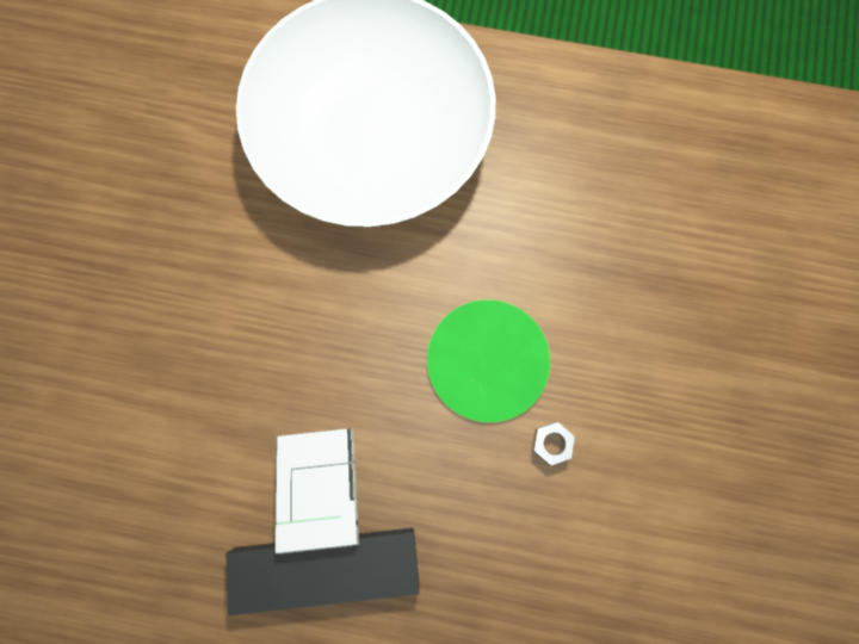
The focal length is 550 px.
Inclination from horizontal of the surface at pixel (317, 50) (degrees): 43 deg
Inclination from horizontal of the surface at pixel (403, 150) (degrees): 0 deg
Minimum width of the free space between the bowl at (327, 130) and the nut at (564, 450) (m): 0.173 meters
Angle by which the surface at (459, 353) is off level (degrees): 0 deg
